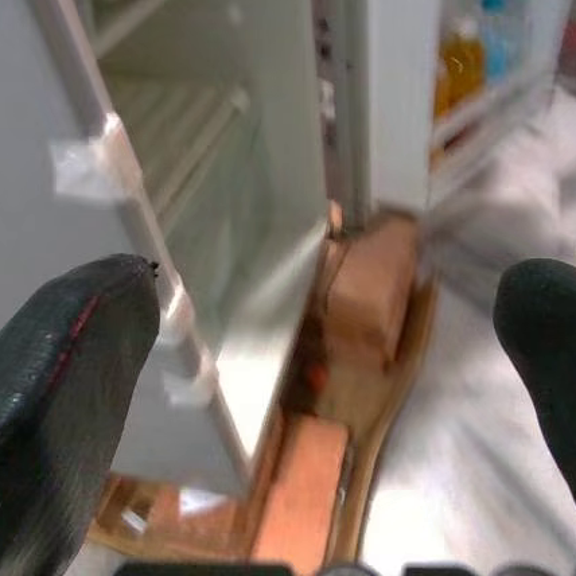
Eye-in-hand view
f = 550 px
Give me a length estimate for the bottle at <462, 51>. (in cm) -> 10.2 cm end to end.
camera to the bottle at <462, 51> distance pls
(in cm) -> It's roughly 75.0 cm from the lens.
